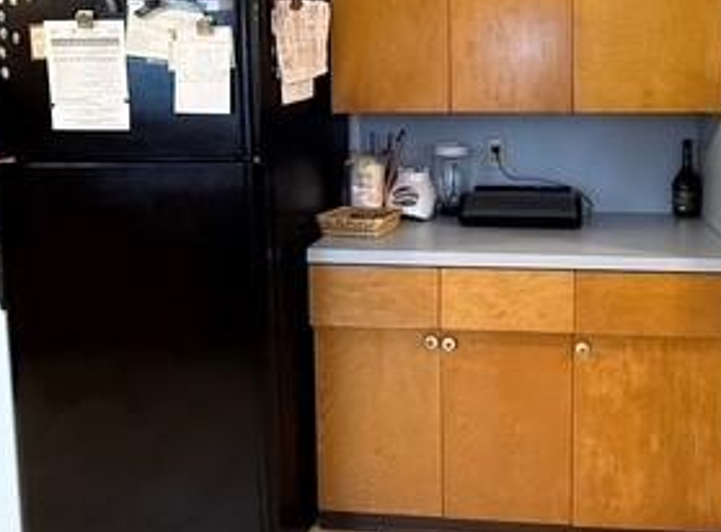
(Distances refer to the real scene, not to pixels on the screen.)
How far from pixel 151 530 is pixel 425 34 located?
1.62m

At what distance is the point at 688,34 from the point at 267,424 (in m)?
1.62

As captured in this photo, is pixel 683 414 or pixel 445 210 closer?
pixel 683 414

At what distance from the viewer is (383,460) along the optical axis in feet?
9.27

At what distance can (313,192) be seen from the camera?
288 centimetres

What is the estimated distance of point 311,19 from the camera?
2.70m

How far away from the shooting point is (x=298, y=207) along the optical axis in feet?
8.88

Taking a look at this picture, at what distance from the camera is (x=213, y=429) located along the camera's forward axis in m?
2.57

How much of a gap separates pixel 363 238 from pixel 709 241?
39.5 inches

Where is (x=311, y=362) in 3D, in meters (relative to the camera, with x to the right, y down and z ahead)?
(-0.14, 0.28, 2.82)

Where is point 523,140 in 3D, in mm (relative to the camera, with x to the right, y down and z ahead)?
(560, -432, 3191)

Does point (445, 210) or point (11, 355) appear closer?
point (11, 355)

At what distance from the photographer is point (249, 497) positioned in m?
2.59

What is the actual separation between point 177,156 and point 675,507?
1.68 metres

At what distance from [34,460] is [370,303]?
1025mm

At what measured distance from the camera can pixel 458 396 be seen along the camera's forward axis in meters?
2.73

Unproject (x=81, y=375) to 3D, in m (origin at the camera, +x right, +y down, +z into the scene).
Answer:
(-0.75, 0.29, 2.63)

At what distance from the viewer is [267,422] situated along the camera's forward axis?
2.55m

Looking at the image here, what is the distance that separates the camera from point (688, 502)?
2.66 meters

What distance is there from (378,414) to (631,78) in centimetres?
124
